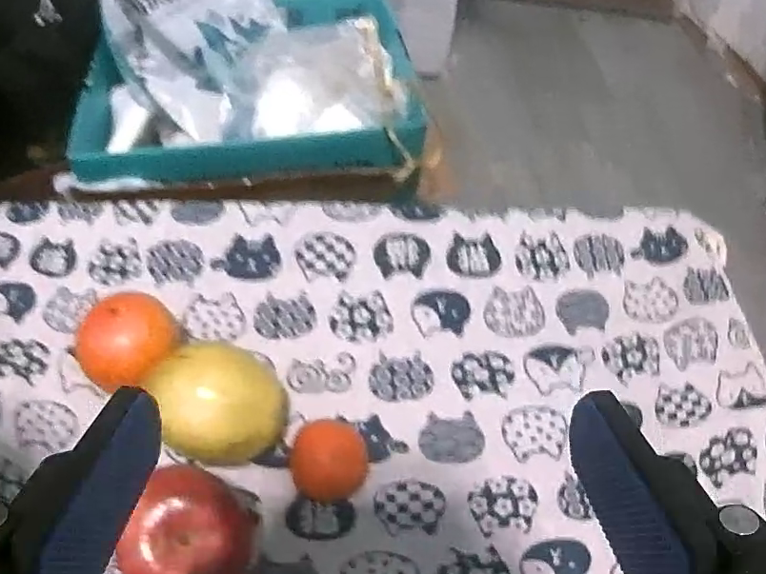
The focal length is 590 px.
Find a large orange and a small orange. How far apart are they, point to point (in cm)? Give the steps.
Large orange: pixel (127, 339), depth ≈ 31.4 cm
Small orange: pixel (330, 458), depth ≈ 29.4 cm
Gap in the image plane ≈ 13.1 cm
Depth gap = 31.4 - 29.4 = 2.0 cm
Distance = √(gap in the image plane² + depth gap²) = √(13.1² + 2.0²) = 13.3 cm
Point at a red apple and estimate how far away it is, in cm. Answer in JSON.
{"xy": [187, 534], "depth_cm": 24.0}
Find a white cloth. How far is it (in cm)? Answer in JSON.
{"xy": [582, 313], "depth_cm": 39.3}
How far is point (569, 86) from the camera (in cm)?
128.5
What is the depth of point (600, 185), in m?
1.060
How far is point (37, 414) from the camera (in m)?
0.323
